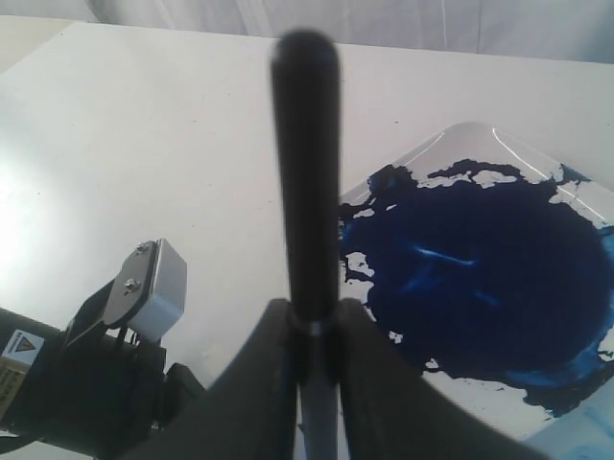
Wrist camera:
Compared with the dark blue paint pool at x=480, y=278, the white square dish at x=480, y=134 is farther from the lens by 86 millimetres.
The z-distance from the camera to the spot at x=506, y=255 is 379 millimetres.
The spot at x=132, y=107 is at a depth of 713 millimetres.
The direct distance between the spot at x=204, y=152 and the dark blue paint pool at x=480, y=278 works out to 361 millimetres.
